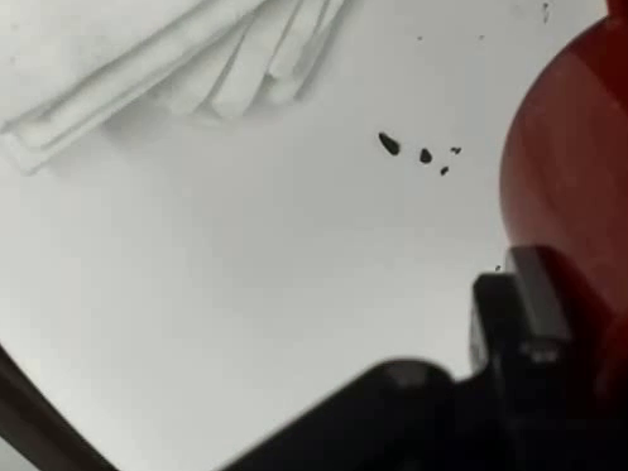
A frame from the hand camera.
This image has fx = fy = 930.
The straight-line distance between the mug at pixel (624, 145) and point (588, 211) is 1.2 cm.
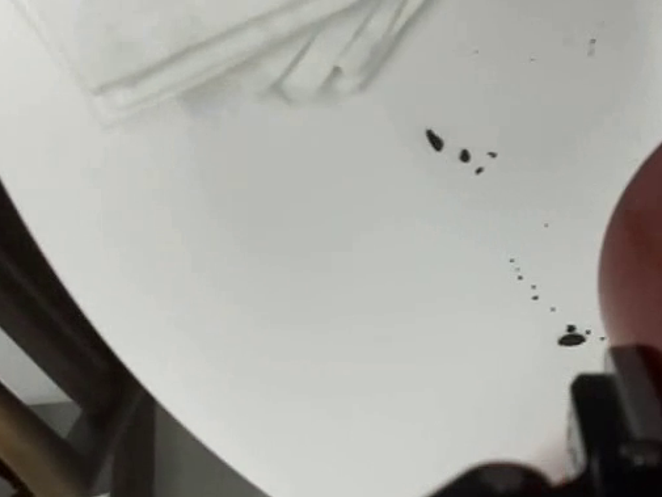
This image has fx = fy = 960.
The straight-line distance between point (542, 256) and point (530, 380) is 7.9 cm.
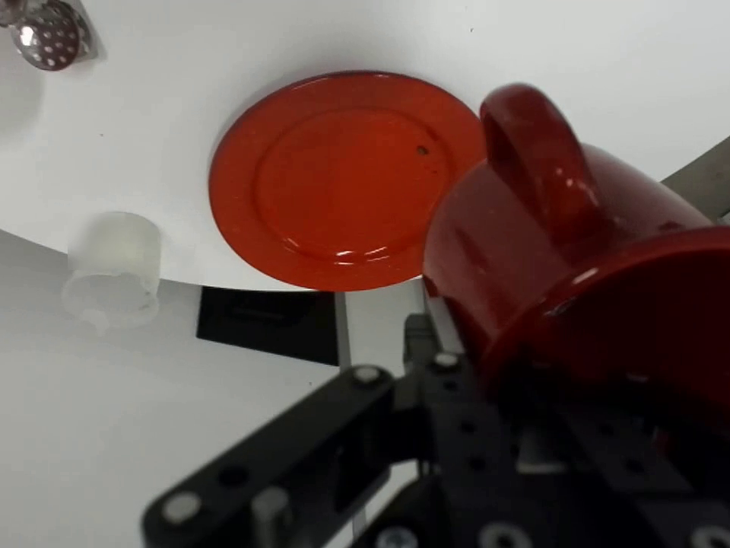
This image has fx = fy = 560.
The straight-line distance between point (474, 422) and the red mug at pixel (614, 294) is 12.5 cm.
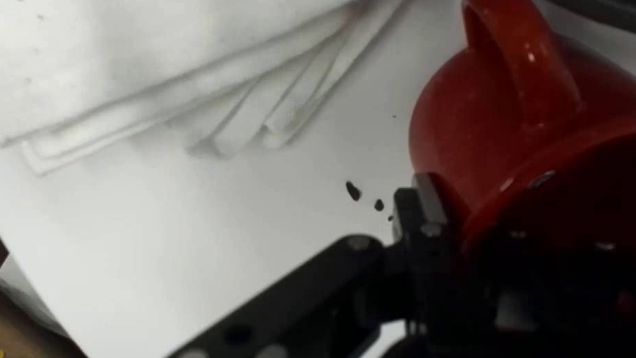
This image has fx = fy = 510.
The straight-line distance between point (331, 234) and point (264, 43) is 11.8 cm.
